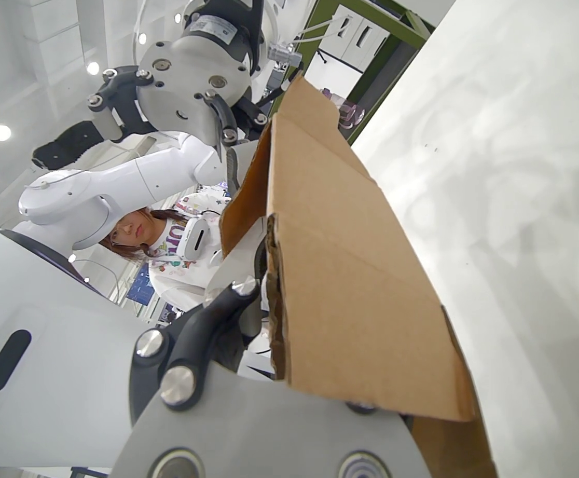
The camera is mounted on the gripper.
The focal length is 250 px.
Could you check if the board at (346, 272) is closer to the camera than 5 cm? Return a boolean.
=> false
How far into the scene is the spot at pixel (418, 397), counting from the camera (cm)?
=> around 6.8 cm
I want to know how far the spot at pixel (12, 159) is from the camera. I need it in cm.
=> around 331.8 cm
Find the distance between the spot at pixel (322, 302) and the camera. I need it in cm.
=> around 6.5 cm
